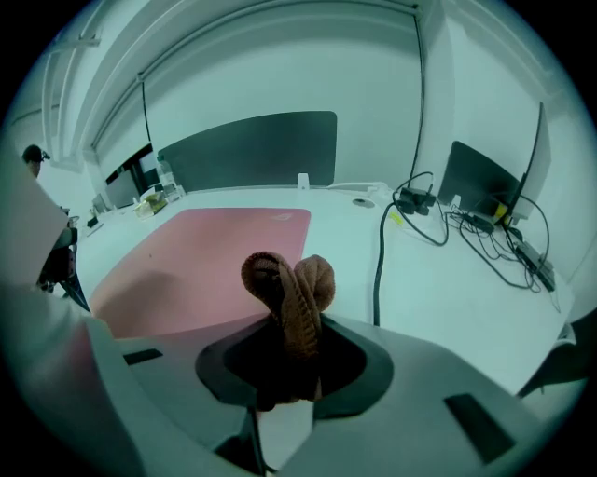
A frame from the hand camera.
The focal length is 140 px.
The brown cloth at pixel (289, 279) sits 87 mm from the camera.
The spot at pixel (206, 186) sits 537 mm from the camera.
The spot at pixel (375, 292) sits 160 mm from the camera.
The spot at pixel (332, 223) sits 301 mm from the camera.
